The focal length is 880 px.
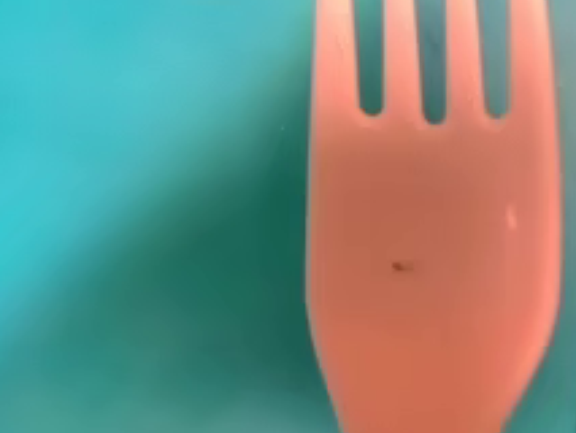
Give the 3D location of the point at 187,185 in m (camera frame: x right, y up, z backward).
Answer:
(-0.014, 0.004, -0.136)

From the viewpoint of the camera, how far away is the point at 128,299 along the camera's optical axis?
138 mm

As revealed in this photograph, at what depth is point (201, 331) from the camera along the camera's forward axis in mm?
136

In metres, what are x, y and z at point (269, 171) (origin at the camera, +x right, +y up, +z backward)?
(-0.002, 0.006, -0.133)

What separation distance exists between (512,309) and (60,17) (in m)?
0.083

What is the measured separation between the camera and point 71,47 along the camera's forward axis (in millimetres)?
139

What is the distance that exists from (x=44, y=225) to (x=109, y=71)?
0.083 ft

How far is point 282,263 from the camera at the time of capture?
0.133m

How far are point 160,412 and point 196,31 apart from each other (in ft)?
0.189

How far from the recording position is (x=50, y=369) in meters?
0.140

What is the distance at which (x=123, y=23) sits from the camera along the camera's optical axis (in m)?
0.137

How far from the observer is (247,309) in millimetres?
134

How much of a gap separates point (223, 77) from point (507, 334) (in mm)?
63

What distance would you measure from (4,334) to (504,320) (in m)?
0.083

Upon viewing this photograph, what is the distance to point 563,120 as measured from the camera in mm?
123

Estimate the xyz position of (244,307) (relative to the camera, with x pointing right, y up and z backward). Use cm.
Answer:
(-0.6, -1.4, -13.4)

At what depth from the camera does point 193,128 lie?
0.136m
